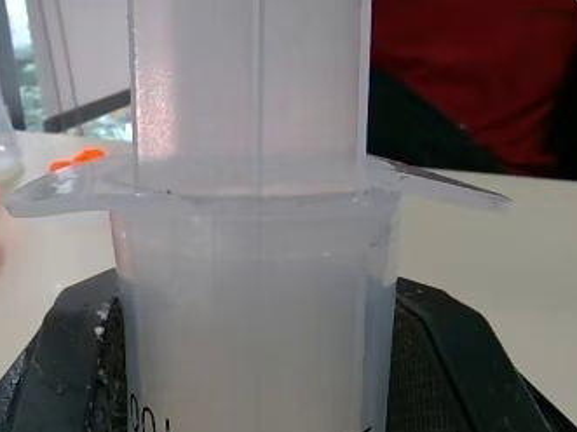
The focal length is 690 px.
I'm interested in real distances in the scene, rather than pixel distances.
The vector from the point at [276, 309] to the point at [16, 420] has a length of 1 inch.
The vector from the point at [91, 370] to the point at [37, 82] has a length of 39 inches.
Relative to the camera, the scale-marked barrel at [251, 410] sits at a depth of 3 inches.
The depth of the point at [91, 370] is 3 inches.
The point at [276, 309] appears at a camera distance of 3 inches.
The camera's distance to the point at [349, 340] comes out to 3 inches.
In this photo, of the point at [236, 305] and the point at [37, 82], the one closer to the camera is the point at [236, 305].
